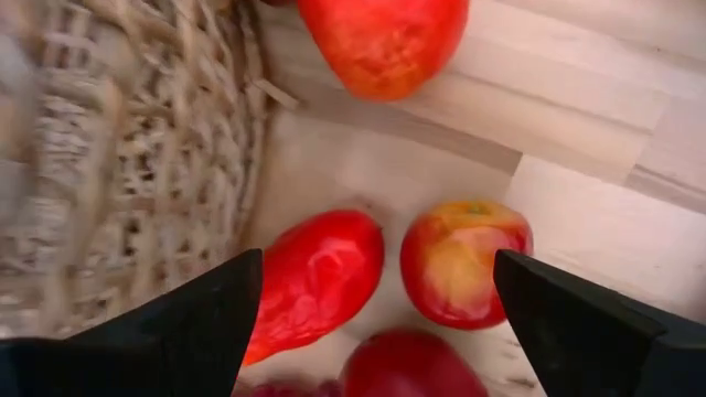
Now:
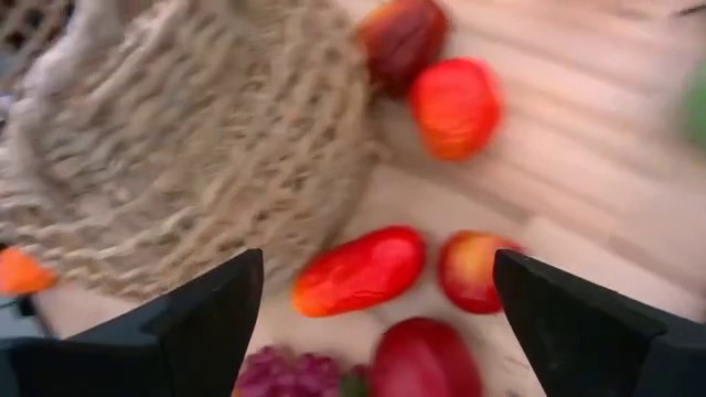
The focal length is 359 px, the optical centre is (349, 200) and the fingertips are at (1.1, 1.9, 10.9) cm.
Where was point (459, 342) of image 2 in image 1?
[449, 351]
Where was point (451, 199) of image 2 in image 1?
[399, 148]
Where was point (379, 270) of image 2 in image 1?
[326, 289]
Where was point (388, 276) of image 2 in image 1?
[340, 294]
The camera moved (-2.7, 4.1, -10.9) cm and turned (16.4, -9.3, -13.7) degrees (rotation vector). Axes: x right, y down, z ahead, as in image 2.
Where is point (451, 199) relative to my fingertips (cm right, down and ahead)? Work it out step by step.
Match in image 1: (399, 148)
Lens distortion: small
With the camera's turn undone = (399, 148) rotated by (-16.4, 9.3, 13.7) degrees = (459, 272)
Shift in y = 272 - 199 = 73 px
Pixels from centre = 272 - 200 = 72 px
Depth = (focal length × move down - pixels from centre × move ahead) / shift = (359 × 4.1 - 72 × (-10.9)) / 73 = (1471.9 - (-784.8)) / 73 = 2256.7 / 73 = 30.9 cm
Right of the camera = (x - centre x) × depth / focal length = (451 - 349) × 30.9 / 359 = 8.8 cm
Down from the camera = (y - centre y) × depth / focal length = (199 - 200) × 30.9 / 359 = -0.1 cm
From the fingertips = (right, down, depth) - fingertips = (8.8, -0.1, 30.9) - (1.1, 1.9, 10.9) = (7.7, -2.0, 20.0) cm
Between the fingers? no
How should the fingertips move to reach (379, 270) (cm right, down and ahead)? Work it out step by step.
Match in image 1: (326, 289)
Lens distortion: small
With the camera's turn undone = (326, 289) rotated by (-16.4, 9.3, 13.7) degrees = (349, 407)
Shift in y = 407 - 270 = 137 px
Pixels from centre = 407 - 200 = 207 px
Depth = (focal length × move down - pixels from centre × move ahead) / shift = (359 × 4.1 - 207 × (-10.9)) / 137 = (1471.9 - (-2256.3)) / 137 = 3728.2 / 137 = 27.2 cm
Right of the camera = (x - centre x) × depth / focal length = (379 - 349) × 27.2 / 359 = 2.3 cm
Down from the camera = (y - centre y) × depth / focal length = (270 - 200) × 27.2 / 359 = 5.3 cm
From the fingertips = (right, down, depth) - fingertips = (2.3, 5.3, 27.2) - (1.1, 1.9, 10.9) = (1.2, 3.4, 16.3) cm
Between the fingers? no
